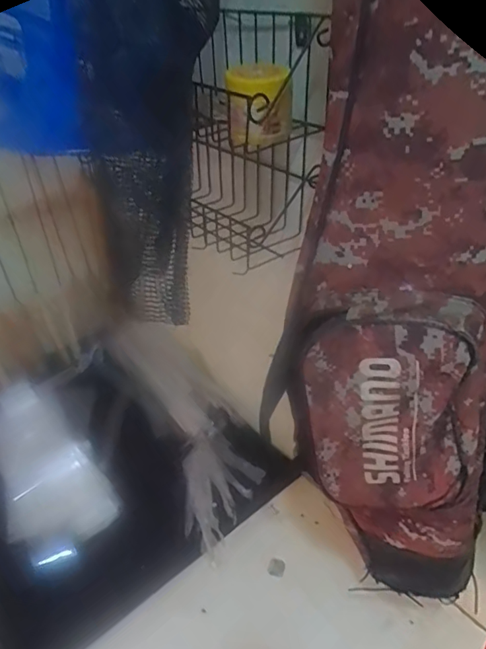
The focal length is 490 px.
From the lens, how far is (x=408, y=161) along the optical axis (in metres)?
0.357

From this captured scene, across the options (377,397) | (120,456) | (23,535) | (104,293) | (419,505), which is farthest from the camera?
(104,293)

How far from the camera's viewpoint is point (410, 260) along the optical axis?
38.6cm

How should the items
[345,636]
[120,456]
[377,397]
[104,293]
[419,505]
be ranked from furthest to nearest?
[104,293] > [120,456] > [345,636] > [419,505] > [377,397]

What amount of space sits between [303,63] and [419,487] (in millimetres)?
455

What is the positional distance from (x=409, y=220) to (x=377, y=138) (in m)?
0.065

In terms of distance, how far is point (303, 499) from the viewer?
0.807 meters

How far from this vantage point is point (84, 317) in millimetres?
1287

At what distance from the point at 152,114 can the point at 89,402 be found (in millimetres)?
620

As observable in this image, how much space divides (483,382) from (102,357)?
84.3 cm

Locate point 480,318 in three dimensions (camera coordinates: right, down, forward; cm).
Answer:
(18.6, -0.5, 38.7)

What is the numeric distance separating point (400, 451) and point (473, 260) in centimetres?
18.5

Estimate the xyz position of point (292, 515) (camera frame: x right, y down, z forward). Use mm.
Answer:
(79, 305, 788)

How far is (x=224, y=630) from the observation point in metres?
0.665

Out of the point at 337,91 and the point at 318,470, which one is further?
the point at 318,470

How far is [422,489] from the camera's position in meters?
0.472

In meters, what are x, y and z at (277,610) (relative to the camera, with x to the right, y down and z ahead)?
(0.048, 0.395, 0.682)

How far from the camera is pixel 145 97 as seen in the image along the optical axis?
55.4cm

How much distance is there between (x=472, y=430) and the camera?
0.431 m

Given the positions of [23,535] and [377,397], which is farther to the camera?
[23,535]

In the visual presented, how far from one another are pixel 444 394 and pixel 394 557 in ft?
0.883

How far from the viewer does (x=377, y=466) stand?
468 millimetres

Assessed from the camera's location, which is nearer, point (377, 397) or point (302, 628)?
point (377, 397)
